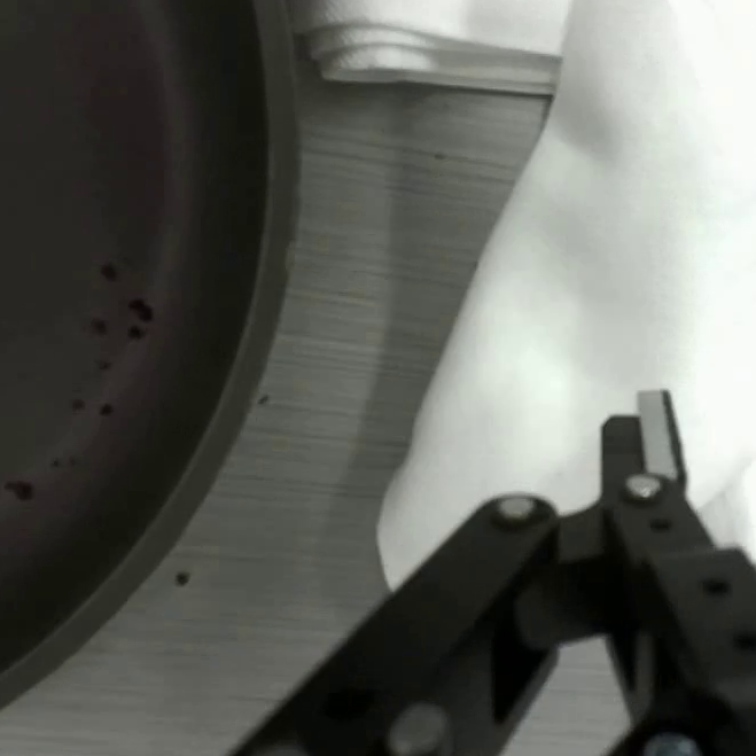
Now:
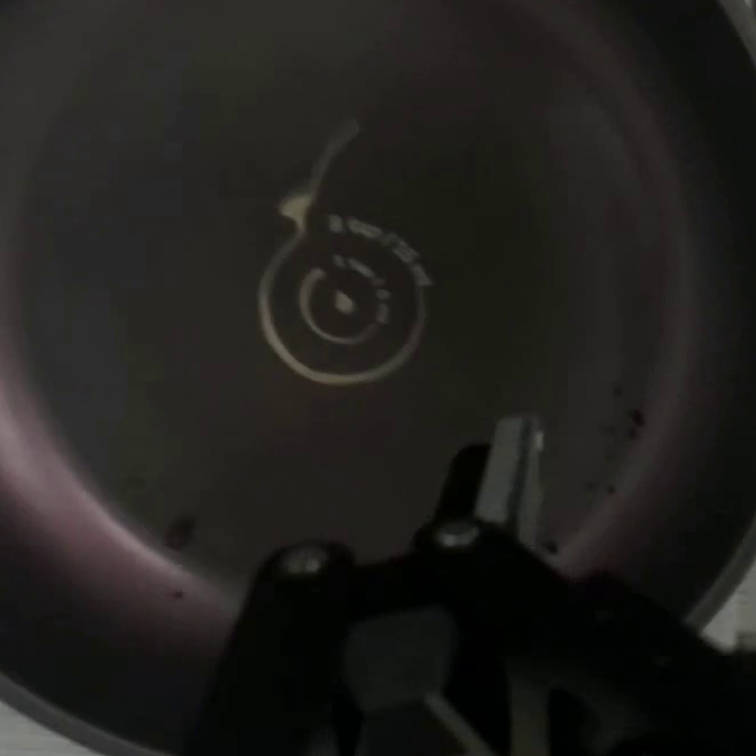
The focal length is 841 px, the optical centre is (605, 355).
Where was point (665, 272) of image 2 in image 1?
[166, 103]
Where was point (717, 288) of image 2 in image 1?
[226, 122]
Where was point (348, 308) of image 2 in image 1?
out of view
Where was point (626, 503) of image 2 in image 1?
[126, 429]
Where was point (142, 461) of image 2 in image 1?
out of view
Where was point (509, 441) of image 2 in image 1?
on the gripper
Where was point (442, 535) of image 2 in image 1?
on the gripper
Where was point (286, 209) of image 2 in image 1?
out of view
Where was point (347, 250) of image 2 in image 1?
out of view
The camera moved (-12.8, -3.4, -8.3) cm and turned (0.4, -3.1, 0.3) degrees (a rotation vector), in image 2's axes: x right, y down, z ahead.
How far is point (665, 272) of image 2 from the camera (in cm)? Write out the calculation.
Match in image 1: (166, 103)
Lens distortion: small
Corrected for the turn = (166, 103) rotated by (-0.4, 3.1, -0.3) degrees = (222, 118)
Parallax in x = 222 - 665 = -443 px
Pixels from centre = 222 - 605 = -383 px
Depth = (focal length · move right - pixels from centre · move ahead) / parallax = (841 · (-12.8) - (-383) · (-8.3)) / (-443) = (-10764.8 - 3178.9) / (-443) = -13943.7 / (-443) = 31.5 cm
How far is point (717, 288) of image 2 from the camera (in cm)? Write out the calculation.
Match in image 1: (226, 122)
Lens distortion: small
Corrected for the turn = (226, 122) rotated by (-0.4, 3.1, -0.3) degrees = (279, 135)
Parallax in x = 279 - 717 = -438 px
Pixels from centre = 279 - 605 = -326 px
Depth = (focal length · move right - pixels from centre · move ahead) / parallax = (841 · (-12.8) - (-326) · (-8.3)) / (-438) = (-10764.8 - 2705.8) / (-438) = -13470.6 / (-438) = 30.8 cm
